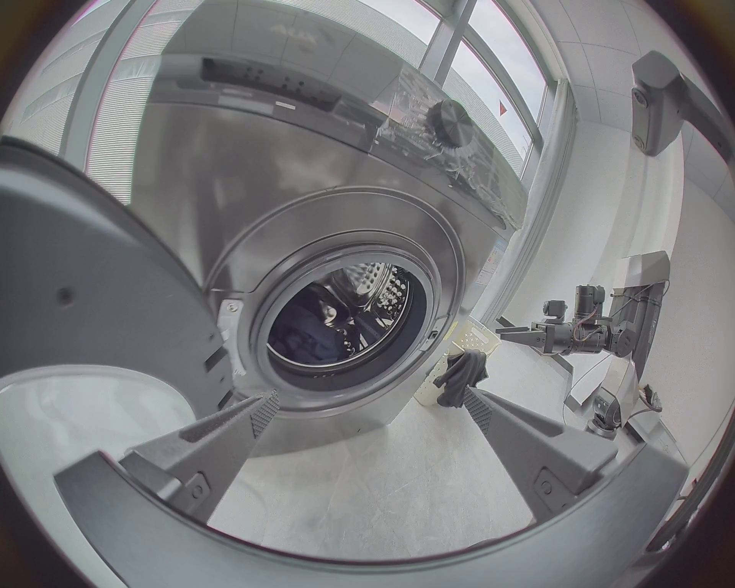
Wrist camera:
The point at (282, 128) is how far from the camera? Answer in a sentence.
That's 4.9 inches.
Depth ordering question: the point at (356, 466) in front of the point at (216, 300) relative to the camera?
No
In terms of distance from the camera, does the point at (370, 150) exceed the point at (258, 299)?
No
How far is it from the point at (356, 466) over to the point at (370, 150)? Tell me briefly.
Approximately 29.6 inches.
